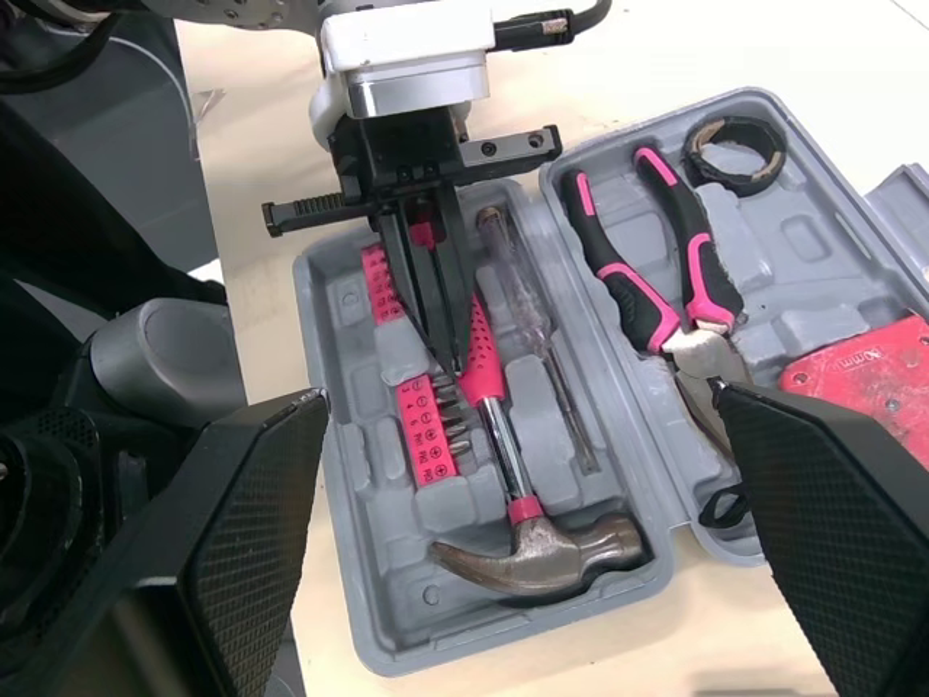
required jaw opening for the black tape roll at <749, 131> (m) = 0.045
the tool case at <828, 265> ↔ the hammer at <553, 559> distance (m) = 0.169
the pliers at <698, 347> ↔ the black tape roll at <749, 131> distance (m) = 0.125
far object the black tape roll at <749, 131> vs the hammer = black tape roll
